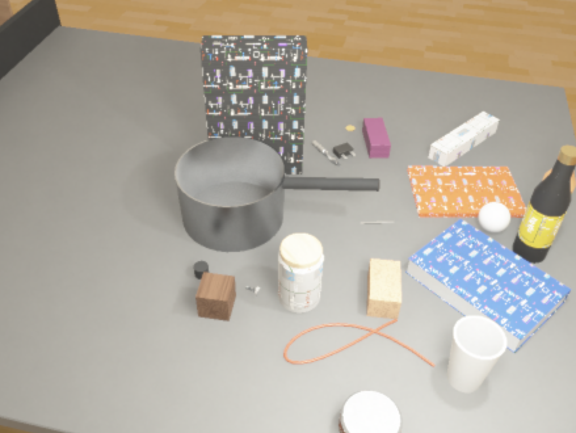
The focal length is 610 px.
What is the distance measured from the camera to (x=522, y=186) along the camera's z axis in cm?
124.4

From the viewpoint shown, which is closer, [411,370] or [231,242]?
[411,370]

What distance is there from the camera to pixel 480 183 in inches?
48.63

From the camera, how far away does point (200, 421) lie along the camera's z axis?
86.6cm

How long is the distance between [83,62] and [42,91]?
0.15 metres

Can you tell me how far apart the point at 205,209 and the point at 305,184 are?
0.18 metres

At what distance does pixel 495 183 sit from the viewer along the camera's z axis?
1.24 meters

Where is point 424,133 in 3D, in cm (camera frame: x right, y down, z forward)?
(30.9, -18.9, 137.2)

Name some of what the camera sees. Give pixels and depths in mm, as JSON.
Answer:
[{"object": "jar", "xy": [299, 272], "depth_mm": 930}, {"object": "box", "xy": [383, 289], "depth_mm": 985}, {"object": "can", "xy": [370, 423], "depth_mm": 832}]

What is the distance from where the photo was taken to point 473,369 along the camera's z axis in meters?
0.85

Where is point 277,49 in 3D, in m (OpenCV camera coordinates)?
(-0.018, -0.294, 1.056)

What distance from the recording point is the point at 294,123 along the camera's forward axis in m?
1.17

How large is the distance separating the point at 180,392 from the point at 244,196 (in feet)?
1.42

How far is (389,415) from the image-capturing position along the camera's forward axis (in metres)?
0.84

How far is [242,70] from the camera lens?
42.67 inches

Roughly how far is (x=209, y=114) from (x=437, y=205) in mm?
475

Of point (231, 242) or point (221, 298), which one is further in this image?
point (231, 242)

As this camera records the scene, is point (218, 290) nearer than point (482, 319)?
No
